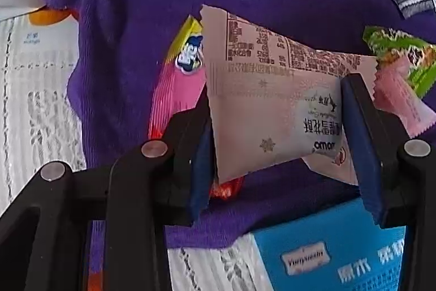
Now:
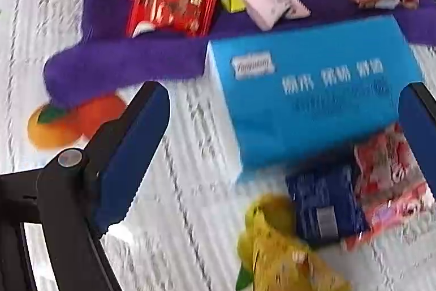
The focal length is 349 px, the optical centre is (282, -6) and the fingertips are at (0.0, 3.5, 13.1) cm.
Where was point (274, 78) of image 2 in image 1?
[329, 269]
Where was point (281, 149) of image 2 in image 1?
out of view
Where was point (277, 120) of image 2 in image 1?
out of view
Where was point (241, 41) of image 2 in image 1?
[289, 228]
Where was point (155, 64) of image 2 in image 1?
[183, 236]
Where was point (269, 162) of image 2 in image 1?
out of view
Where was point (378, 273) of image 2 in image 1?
out of view
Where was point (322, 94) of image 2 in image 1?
[378, 272]
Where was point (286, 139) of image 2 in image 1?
out of view
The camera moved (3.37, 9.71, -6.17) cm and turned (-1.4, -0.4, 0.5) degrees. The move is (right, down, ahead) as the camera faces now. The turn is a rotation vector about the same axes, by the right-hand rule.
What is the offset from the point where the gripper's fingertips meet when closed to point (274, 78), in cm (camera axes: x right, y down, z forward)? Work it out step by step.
In image 1: (329, 269)
Lens distortion: too large to triangulate
Depth ≈ 21.5 cm
Right of the camera = (x − centre x) × depth ÷ focal length = (274 − 282) × 21.5 ÷ 349 = -0.5 cm
Down from the camera = (y − centre y) × depth ÷ focal length = (78 − (-6)) × 21.5 ÷ 349 = 5.2 cm
From the fingertips = (right, down, depth) − fingertips = (-0.5, 5.2, 21.5) − (0.0, 3.5, 13.1) = (-0.5, 1.7, 8.4) cm
Between the fingers? no
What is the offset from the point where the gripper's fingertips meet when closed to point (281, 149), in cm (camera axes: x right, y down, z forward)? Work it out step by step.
In image 1: out of view, so can't triangulate
Depth ≈ 19.0 cm
Right of the camera ≈ -0.1 cm
Down from the camera ≈ 9.1 cm
From the fingertips = (right, down, depth) − fingertips = (-0.1, 9.1, 19.0) − (0.0, 3.5, 13.1) = (-0.1, 5.6, 5.9) cm
Between the fingers? no
